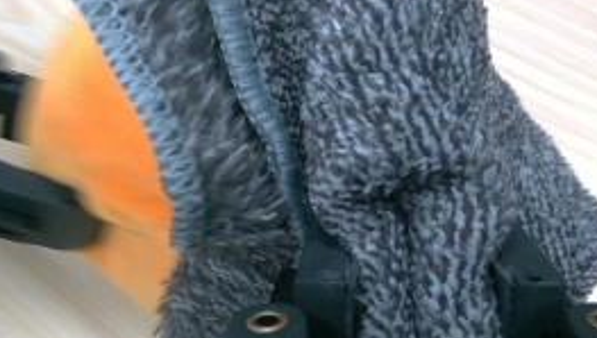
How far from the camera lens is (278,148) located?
0.294 feet

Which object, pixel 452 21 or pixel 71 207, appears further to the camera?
pixel 71 207

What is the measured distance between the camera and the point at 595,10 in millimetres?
265

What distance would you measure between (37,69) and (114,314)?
0.461 ft

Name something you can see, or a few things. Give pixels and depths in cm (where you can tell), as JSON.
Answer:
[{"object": "cloth", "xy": [384, 144], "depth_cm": 7.6}, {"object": "toy", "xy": [98, 166]}]

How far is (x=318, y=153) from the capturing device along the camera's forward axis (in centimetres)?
8.1

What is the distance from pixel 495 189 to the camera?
0.078m

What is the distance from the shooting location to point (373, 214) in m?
0.079

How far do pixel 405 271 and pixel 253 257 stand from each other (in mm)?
33

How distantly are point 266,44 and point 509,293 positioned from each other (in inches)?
2.21

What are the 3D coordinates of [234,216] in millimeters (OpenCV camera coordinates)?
(-12, 9, 96)

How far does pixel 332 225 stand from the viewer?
0.082 metres

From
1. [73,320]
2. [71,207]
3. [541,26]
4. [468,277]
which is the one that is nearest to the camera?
[468,277]

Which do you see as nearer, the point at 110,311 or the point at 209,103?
the point at 209,103

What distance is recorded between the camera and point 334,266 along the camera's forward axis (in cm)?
7.6

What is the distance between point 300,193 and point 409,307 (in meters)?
0.030

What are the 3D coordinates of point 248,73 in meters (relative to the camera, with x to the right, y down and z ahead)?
(-0.008, -0.016, 0.086)

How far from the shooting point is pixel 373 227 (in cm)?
7.9
